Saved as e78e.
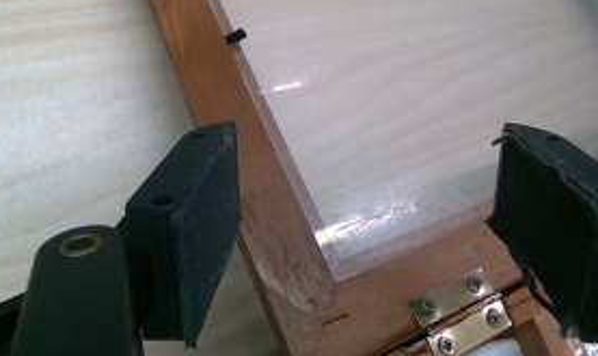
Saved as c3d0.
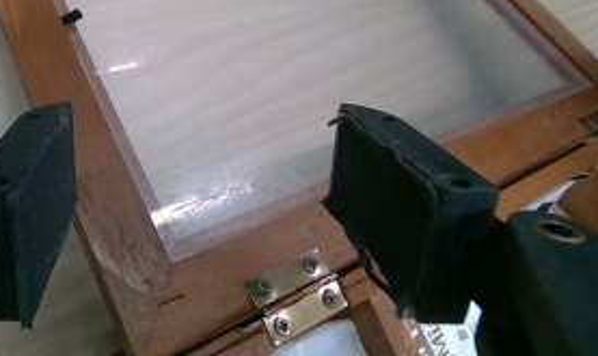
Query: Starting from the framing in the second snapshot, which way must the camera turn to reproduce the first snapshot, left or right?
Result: left
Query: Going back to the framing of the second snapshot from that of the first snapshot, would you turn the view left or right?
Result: right
